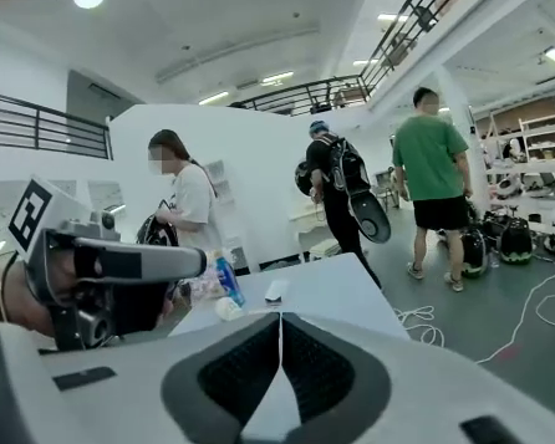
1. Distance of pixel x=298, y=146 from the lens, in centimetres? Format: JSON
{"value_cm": 288.8}
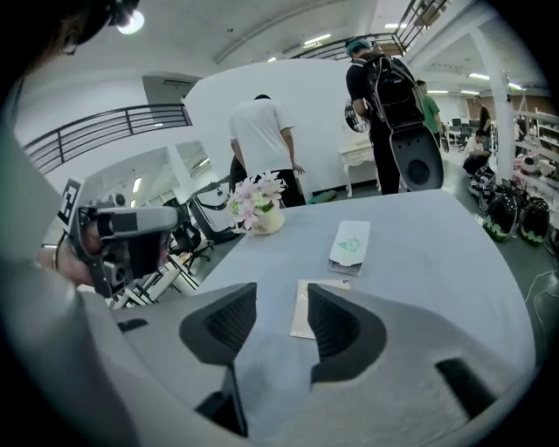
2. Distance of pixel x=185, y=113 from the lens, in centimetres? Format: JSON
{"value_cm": 257.6}
